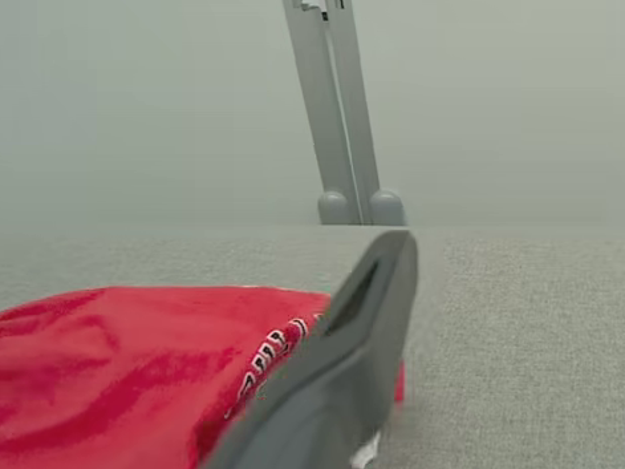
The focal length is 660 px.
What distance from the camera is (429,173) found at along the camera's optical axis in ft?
2.699

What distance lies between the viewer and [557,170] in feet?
2.488

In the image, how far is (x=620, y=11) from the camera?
2.103 feet

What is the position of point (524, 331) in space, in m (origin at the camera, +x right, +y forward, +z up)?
(0.115, 0.354, -0.055)

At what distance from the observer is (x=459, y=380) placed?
331 millimetres

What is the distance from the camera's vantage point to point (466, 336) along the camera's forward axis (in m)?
0.360

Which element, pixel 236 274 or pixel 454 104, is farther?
pixel 454 104

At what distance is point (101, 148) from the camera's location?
96.2 cm

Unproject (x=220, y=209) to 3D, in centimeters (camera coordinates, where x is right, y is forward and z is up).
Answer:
(-11.4, 95.2, 3.5)

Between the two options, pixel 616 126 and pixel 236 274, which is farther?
pixel 616 126

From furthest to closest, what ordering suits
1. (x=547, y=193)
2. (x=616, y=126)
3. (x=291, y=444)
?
(x=547, y=193)
(x=616, y=126)
(x=291, y=444)

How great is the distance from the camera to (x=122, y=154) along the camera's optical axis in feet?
3.136

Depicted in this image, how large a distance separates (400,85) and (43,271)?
16.73 inches

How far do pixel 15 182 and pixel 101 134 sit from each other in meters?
0.161

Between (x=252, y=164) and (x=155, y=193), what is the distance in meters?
0.148

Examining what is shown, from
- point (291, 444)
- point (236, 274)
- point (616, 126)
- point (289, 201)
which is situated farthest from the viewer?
point (289, 201)

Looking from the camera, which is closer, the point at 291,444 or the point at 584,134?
the point at 291,444

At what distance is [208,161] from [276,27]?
0.686ft

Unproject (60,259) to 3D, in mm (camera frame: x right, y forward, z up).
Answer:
(-172, 544, -17)

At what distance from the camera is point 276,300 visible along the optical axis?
367 millimetres

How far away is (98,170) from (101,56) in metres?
0.160

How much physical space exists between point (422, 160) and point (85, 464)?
576 mm

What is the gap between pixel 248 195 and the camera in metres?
0.927
